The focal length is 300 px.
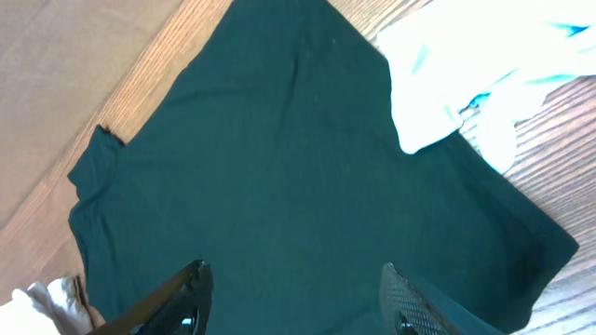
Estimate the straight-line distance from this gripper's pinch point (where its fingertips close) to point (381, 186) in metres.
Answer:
0.240

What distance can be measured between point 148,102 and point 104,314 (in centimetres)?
38.8

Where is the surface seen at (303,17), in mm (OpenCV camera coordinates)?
(10, -181, 366)

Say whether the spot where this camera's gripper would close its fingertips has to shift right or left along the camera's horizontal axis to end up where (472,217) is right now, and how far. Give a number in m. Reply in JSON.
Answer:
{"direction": "right", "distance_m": 0.163}

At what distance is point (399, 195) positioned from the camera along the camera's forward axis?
30.7 cm

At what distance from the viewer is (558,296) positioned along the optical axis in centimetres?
24.7

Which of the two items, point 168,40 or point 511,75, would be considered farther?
point 168,40

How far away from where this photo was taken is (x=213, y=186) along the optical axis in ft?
1.398

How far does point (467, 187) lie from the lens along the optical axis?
0.278 meters

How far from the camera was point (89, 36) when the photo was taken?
447mm

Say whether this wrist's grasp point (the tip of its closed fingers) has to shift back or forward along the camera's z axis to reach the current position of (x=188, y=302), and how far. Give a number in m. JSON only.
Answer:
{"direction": "back", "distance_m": 0.019}

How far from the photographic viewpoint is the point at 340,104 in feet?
1.118

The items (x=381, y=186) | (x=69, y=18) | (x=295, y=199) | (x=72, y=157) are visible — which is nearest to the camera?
(x=381, y=186)

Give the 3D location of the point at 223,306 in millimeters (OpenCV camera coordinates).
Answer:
(-99, 192, 410)

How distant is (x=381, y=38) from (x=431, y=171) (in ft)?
0.494

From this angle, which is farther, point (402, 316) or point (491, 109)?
point (491, 109)

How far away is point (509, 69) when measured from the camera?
24.9cm

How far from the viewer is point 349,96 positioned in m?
0.336

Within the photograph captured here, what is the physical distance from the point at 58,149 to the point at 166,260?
1.216ft

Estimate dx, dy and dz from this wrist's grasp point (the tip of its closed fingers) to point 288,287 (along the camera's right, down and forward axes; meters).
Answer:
(-0.008, 0.111, 0.269)

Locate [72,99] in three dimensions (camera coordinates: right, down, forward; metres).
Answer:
(-0.393, -0.118, 0.527)

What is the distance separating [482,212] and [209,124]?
349 millimetres

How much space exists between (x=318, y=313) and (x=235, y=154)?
0.732 ft

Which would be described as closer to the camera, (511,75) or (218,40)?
(511,75)

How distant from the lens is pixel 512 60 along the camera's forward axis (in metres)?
0.247

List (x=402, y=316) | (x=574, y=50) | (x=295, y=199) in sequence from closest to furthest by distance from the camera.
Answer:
(x=402, y=316)
(x=574, y=50)
(x=295, y=199)

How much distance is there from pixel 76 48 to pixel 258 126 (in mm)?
316
